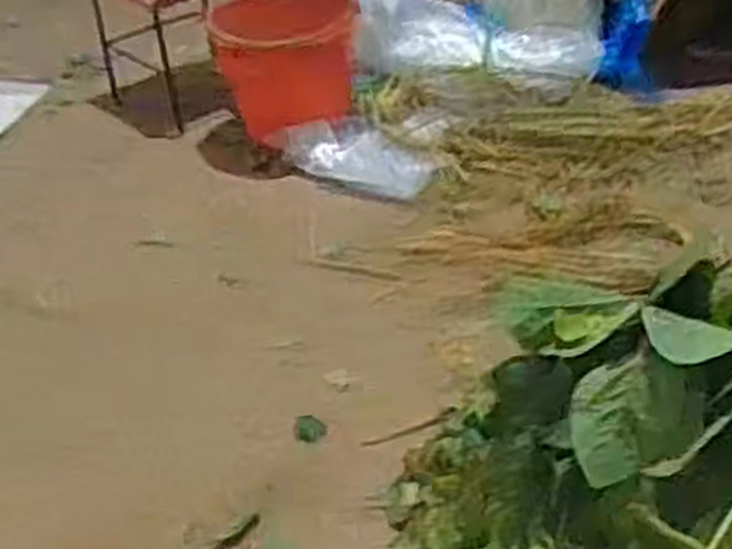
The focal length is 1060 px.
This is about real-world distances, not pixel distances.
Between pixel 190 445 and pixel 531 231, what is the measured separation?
55.1 centimetres

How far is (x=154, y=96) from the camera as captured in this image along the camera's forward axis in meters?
1.825

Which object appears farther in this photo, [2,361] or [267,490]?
[2,361]

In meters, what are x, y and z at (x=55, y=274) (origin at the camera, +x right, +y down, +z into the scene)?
(-0.436, 0.001, 1.523)

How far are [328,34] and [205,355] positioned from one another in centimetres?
64.4

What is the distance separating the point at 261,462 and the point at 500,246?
460mm

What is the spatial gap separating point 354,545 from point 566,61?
3.438 ft

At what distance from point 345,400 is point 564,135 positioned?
652mm

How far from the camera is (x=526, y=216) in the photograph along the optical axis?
1472 millimetres

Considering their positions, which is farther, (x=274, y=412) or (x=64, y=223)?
(x=64, y=223)

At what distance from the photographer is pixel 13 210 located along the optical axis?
5.489 feet

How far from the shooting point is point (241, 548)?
104.8cm

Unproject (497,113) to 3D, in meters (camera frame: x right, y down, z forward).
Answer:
(0.206, -0.251, 1.665)

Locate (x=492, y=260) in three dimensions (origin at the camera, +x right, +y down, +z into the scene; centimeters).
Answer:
(16.4, -1.9, 138.0)

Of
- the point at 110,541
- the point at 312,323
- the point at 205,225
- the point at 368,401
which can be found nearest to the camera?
the point at 110,541

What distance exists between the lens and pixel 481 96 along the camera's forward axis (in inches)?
67.49

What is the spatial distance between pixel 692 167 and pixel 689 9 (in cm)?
31.9

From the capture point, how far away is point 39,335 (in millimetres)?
1397

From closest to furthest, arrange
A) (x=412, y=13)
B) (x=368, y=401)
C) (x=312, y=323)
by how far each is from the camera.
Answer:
(x=368, y=401), (x=312, y=323), (x=412, y=13)

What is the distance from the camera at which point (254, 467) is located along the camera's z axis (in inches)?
44.68

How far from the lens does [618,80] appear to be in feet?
5.834

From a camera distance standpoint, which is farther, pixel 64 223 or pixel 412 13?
pixel 412 13

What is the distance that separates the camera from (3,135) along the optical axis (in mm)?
1918
